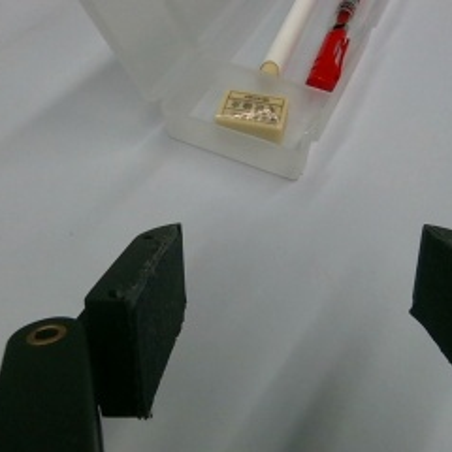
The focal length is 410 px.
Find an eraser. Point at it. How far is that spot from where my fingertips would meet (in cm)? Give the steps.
Where the fingertips would meet: pixel (300, 253), depth ≈ 11.4 cm
Eraser: pixel (251, 113), depth ≈ 19.5 cm
Forward = object depth - fingertip depth = 19.5 - 11.4 = 8.1 cm
Right of the fingertips ≈ -1.6 cm
Down from the fingertips ≈ -6.1 cm
Straight-line distance = √(forward² + right² + down²) = √(8.1² + (-1.6)² + (-6.1)²) = 10.3 cm
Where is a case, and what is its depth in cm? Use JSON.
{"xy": [243, 151], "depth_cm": 18.8}
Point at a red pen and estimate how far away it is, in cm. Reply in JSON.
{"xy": [332, 59], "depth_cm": 22.1}
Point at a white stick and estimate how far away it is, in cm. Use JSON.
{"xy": [289, 40], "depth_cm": 22.9}
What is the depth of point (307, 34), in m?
0.253
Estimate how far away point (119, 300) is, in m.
0.068
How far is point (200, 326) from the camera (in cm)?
15.5
